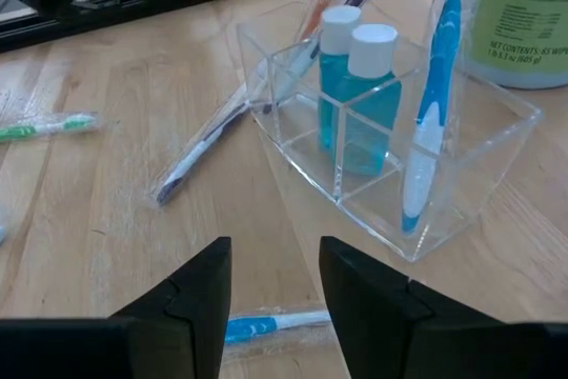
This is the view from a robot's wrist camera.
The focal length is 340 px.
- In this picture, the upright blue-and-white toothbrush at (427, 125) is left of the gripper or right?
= right
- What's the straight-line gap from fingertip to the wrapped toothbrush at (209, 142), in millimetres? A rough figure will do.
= 180
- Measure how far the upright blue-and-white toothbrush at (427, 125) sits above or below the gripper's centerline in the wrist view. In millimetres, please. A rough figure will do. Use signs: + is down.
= -26
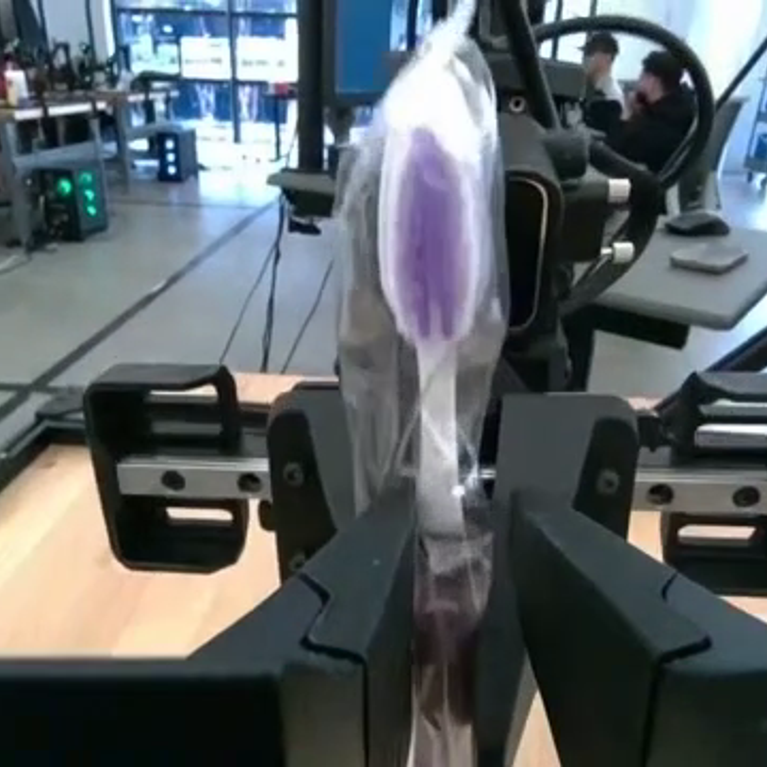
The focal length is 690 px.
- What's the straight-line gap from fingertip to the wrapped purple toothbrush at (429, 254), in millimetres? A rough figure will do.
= 41
